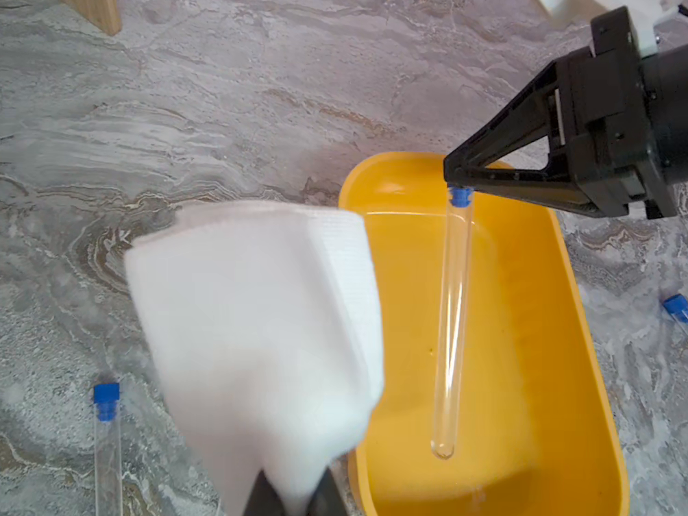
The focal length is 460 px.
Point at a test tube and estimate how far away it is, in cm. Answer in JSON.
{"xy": [451, 334], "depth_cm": 34.5}
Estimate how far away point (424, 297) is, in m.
0.358
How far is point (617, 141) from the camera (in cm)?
18.4
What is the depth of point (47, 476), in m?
0.278
